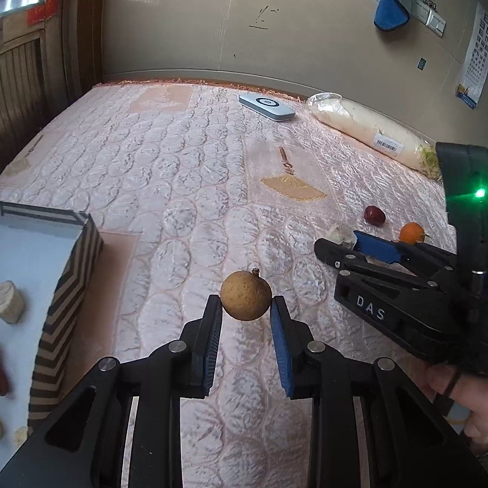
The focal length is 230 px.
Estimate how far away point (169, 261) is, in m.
0.17
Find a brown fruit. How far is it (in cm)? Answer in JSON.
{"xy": [244, 292], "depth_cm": 11.0}
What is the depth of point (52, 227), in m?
0.15
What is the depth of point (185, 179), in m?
0.22
